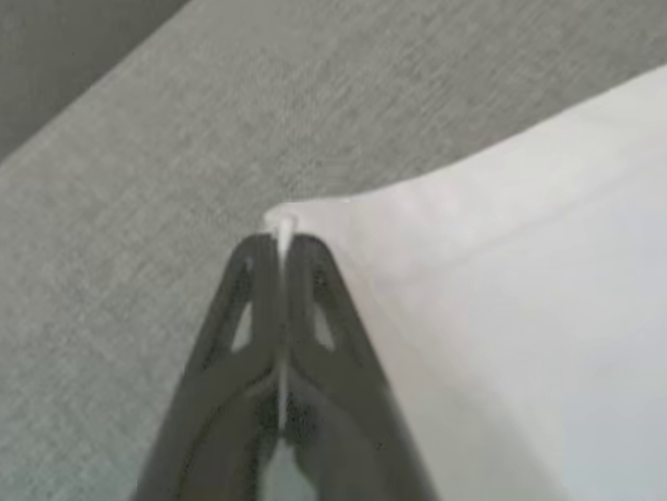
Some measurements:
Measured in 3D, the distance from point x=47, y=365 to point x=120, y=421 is 0.019 metres.
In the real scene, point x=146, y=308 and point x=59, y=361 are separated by 0.018 metres, point to point.
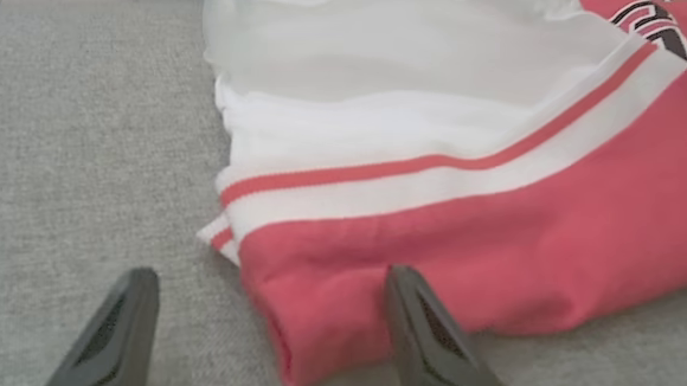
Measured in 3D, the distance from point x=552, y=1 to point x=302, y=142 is 0.094 metres.
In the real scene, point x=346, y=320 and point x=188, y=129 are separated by 0.083 metres, point to point.
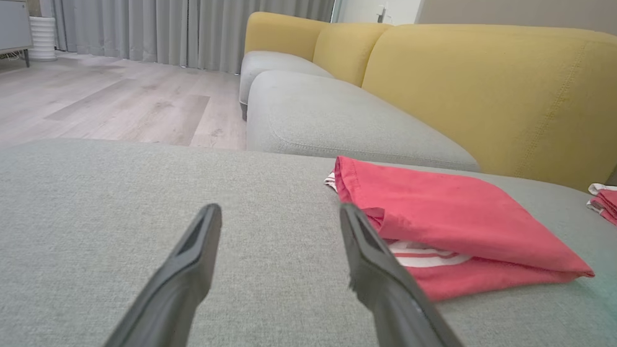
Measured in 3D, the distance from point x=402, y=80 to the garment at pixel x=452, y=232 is 1.161 metres.
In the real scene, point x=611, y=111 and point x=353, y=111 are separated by 0.577 metres, point to point.
